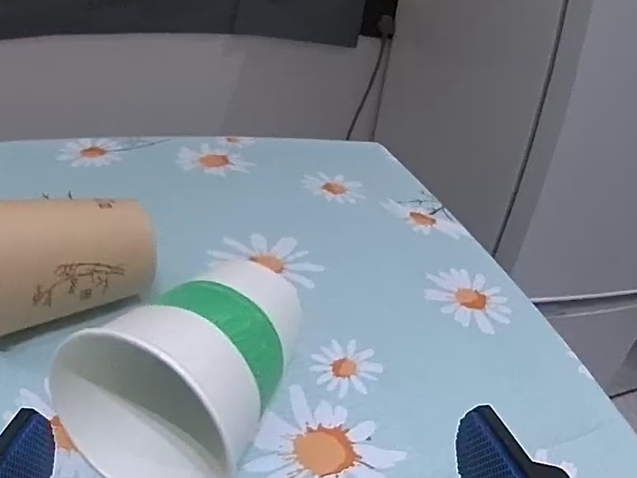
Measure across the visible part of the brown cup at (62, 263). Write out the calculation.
Actual size ≈ 5.7 cm
Edges: (57, 199), (68, 318)
Size in pixels = √((68 - 57)² + (318 - 199)²) = 120 px
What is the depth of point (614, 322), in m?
0.807
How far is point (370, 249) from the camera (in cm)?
35.2
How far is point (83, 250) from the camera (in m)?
0.234
